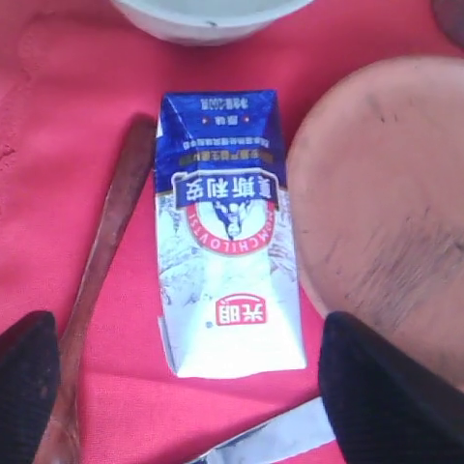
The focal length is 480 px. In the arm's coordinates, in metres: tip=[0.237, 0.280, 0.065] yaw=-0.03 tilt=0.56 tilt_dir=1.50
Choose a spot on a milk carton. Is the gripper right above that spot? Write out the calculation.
Milk carton: at (229, 323)
Going straight down, the gripper lands at: (186, 338)
Offset right in the image ≈ 0.014 m
Offset up in the image ≈ 0.005 m
Image right, in the arm's axes = (cos(yaw), sin(yaw)) = (cos(-0.03), sin(-0.03)) = (1.000, -0.030)
Image up, in the arm's axes = (-sin(yaw), cos(yaw)) = (0.030, 1.000)
Move = offset right * image right + offset up * image up = 0.014 * (1.000, -0.030) + 0.005 * (0.030, 1.000) = (0.014, 0.005) m
Target = tip + move = (0.237, 0.280) + (0.014, 0.005) = (0.251, 0.285) m
Distance to move = sqrt(0.014^2 + 0.005^2) = 0.015 m
Lined up (within 0.02 m)? 0.015 < 0.02, so yes
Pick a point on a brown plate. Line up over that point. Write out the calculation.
Brown plate: at (394, 154)
Going straight down, the gripper lands at: (186, 338)
Offset right in the image ≈ 0.097 m
Offset up in the image ≈ 0.082 m
Image right, in the arm's axes = (cos(yaw), sin(yaw)) = (cos(-0.03), sin(-0.03)) = (1.000, -0.030)
Image up, in the arm's axes = (-sin(yaw), cos(yaw)) = (0.030, 1.000)
Move = offset right * image right + offset up * image up = 0.097 * (1.000, -0.030) + 0.082 * (0.030, 1.000) = (0.099, 0.079) m
Target = tip + move = (0.237, 0.280) + (0.099, 0.079) = (0.336, 0.359) m
Distance to move = sqrt(0.099^2 + 0.079^2) = 0.127 m
Lined up to begin with (within 0.02 m)? 0.127 >= 0.02, so no
